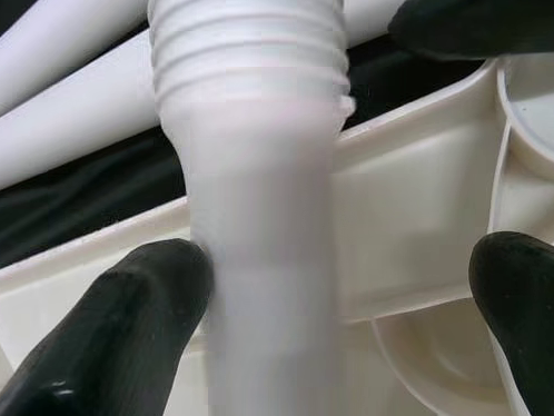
As far as I can tell, pixel (511, 77) is 4 inches from the camera.
Comparing pixel (286, 126) with pixel (538, 216), the nearer to the camera is pixel (286, 126).
In this image, the depth of pixel (226, 277) is roughly 4 inches.
